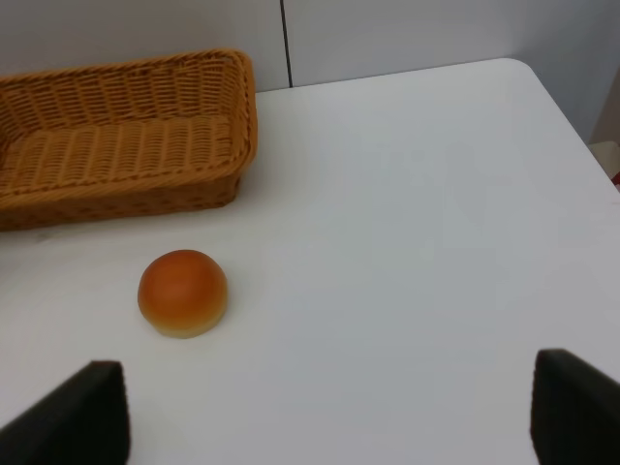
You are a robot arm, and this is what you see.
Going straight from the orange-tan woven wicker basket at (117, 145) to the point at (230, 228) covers 0.172 meters.
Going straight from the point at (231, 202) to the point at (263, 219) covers 0.039 meters.
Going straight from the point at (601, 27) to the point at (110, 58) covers 0.530 meters.
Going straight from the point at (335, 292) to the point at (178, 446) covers 0.162 meters.
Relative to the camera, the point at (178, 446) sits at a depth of 0.391 meters.
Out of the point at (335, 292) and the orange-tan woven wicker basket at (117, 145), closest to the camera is the point at (335, 292).
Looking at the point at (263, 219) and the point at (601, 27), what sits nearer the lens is the point at (263, 219).
